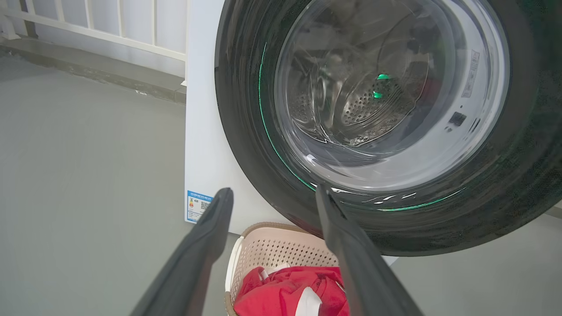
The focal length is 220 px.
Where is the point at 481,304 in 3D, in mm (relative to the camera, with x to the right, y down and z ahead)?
(568, 430, 558)

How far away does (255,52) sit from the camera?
0.314 metres

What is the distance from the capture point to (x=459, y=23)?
0.286 metres

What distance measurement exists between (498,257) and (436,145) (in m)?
0.777

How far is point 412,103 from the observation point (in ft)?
1.198

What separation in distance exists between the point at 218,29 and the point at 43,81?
41.49 inches

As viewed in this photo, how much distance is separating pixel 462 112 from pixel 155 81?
1154 mm

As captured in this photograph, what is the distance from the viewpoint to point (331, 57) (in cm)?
34.2

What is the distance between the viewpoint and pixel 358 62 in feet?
1.117

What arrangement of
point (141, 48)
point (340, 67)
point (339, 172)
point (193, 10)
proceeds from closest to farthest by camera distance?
point (193, 10) → point (340, 67) → point (339, 172) → point (141, 48)

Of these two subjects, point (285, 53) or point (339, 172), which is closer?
point (285, 53)

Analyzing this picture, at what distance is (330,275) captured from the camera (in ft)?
1.332

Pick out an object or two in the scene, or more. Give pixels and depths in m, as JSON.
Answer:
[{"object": "drum", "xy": [359, 109], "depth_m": 0.382}]

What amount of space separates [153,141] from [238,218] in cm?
45.7

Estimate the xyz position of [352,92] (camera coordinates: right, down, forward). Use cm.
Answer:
(12.7, -10.2, 36.8)

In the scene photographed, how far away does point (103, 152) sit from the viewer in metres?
0.622

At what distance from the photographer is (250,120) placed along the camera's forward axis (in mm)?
360

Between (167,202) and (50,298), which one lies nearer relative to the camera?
(50,298)
